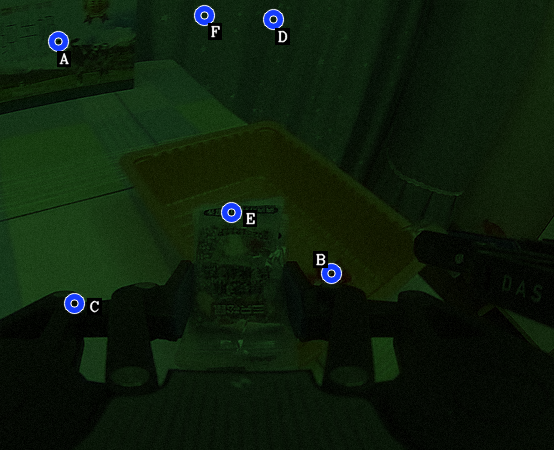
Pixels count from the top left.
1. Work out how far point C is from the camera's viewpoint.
0.087m
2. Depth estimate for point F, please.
0.794m
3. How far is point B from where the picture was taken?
0.370m
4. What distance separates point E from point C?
0.089m
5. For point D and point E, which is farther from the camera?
point D
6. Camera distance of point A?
0.465m
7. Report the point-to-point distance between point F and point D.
0.262m
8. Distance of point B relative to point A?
0.528m
